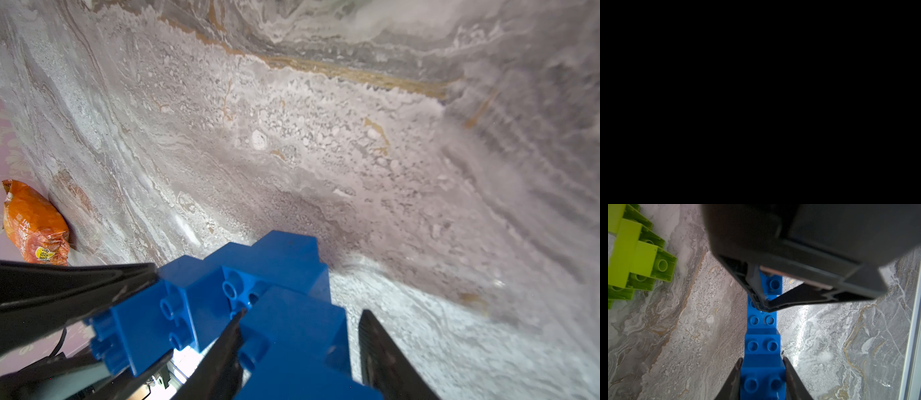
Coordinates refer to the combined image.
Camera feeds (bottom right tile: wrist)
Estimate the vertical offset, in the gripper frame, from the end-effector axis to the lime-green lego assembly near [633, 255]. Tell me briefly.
Nudge it 0.076 m up.
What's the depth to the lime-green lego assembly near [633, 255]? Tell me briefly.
Its depth is about 0.110 m.
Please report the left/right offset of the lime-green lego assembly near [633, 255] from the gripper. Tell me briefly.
From here, 0.130 m left.
